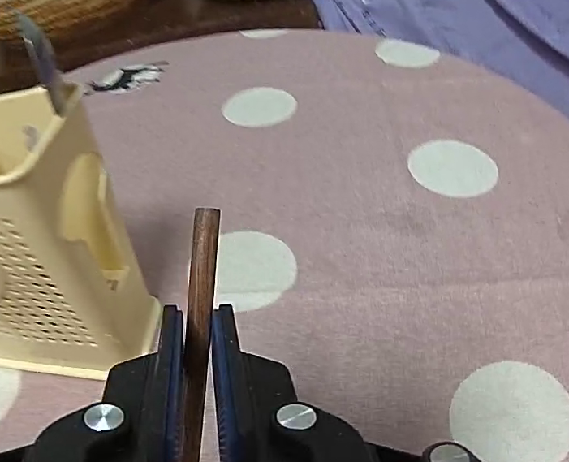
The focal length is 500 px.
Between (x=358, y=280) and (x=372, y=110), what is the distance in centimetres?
19.5

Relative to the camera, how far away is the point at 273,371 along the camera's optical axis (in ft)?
0.304

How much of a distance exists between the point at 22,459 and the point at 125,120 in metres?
0.463

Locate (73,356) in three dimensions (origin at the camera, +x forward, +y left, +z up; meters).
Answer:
(0.261, 0.118, -0.074)

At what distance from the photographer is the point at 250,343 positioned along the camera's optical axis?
0.285 m

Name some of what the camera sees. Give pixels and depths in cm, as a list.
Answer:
- holder (0, 252): 19.1 cm

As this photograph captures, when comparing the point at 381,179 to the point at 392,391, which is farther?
the point at 381,179

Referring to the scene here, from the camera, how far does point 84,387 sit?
0.878ft

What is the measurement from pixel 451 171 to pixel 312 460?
0.333m

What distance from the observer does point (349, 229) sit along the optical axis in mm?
339

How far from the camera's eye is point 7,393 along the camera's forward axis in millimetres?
265

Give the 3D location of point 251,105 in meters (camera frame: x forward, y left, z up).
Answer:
(0.473, 0.031, 0.122)

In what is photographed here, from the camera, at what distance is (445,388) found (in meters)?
0.248

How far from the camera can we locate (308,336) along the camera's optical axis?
28.3 centimetres

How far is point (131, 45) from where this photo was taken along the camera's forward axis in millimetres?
657

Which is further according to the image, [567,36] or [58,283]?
[567,36]

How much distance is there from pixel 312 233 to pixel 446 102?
200 millimetres

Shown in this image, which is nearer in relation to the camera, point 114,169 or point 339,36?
point 114,169
